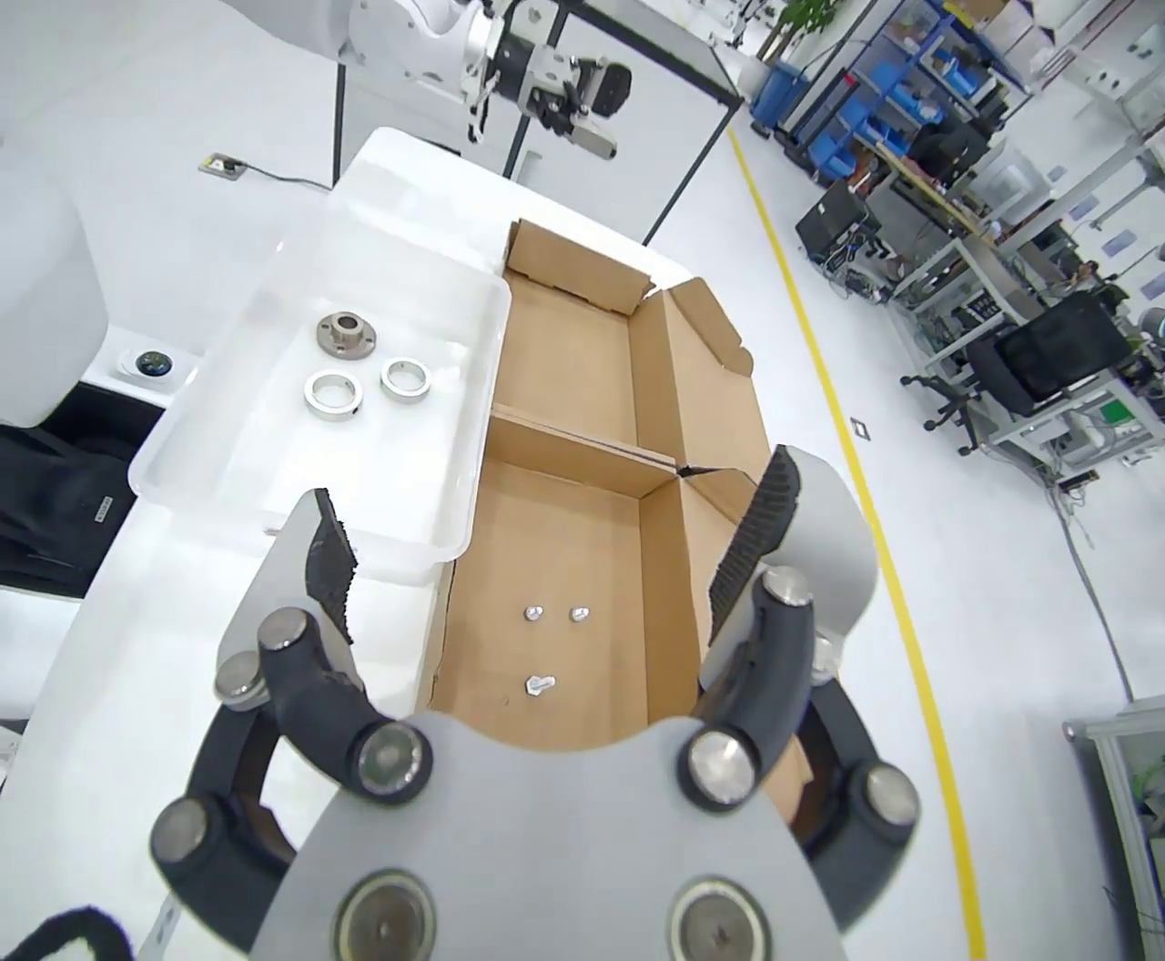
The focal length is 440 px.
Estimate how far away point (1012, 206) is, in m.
3.174
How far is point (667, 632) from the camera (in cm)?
39.9
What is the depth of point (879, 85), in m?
4.071
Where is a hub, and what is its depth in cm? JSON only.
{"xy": [344, 331], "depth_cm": 42.1}
